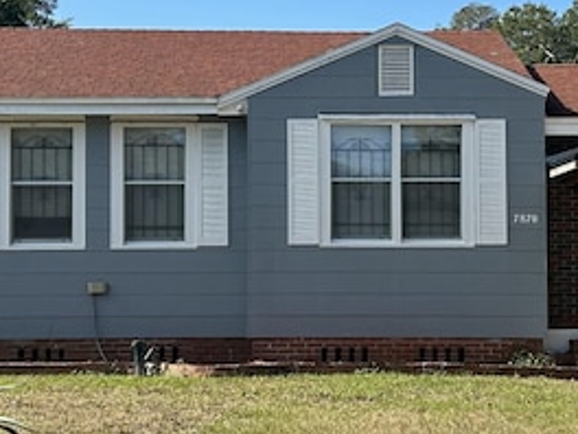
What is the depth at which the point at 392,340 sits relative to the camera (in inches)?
464

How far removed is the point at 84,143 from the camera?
12.4m

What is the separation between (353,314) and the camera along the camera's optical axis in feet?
38.9

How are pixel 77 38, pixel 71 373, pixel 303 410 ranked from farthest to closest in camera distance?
pixel 77 38, pixel 71 373, pixel 303 410

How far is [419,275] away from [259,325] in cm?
190

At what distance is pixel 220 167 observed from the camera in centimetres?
1240

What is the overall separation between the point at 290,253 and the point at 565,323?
3.43 m

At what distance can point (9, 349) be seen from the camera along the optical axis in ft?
40.3

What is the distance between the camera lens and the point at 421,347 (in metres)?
11.8

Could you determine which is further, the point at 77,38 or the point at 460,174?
the point at 77,38

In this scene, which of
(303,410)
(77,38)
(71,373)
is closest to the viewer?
(303,410)

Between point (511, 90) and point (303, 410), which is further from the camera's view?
point (511, 90)

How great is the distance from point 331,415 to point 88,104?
5.77 m

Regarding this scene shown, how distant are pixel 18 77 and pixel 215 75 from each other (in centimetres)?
238

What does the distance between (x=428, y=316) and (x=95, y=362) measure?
147 inches

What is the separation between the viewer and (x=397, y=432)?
7.07m

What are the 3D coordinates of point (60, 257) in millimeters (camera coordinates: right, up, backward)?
(-2648, -468, -12315)

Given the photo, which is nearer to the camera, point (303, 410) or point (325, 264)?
point (303, 410)

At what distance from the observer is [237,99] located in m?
12.0

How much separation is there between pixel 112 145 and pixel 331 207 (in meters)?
2.70

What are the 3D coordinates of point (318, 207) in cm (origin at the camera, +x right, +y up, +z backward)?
(34, 11, -1186)

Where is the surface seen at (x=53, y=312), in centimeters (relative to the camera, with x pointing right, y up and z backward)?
(-272, -110, -1231)

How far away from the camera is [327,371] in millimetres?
10971
